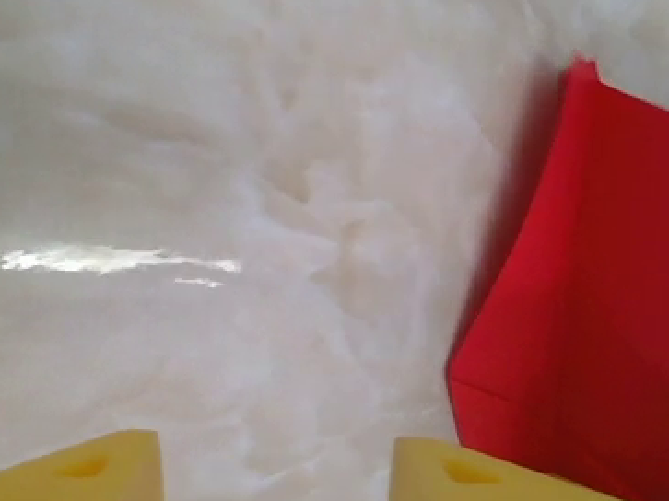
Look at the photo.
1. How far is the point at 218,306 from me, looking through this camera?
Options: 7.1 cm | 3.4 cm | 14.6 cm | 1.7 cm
14.6 cm
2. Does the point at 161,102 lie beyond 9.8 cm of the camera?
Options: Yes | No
Yes
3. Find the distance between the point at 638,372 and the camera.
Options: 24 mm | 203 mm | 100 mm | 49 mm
203 mm
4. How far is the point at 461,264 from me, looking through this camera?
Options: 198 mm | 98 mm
198 mm
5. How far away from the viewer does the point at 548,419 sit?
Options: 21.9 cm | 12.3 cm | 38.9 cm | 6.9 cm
21.9 cm
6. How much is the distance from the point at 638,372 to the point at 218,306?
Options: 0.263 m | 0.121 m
0.121 m
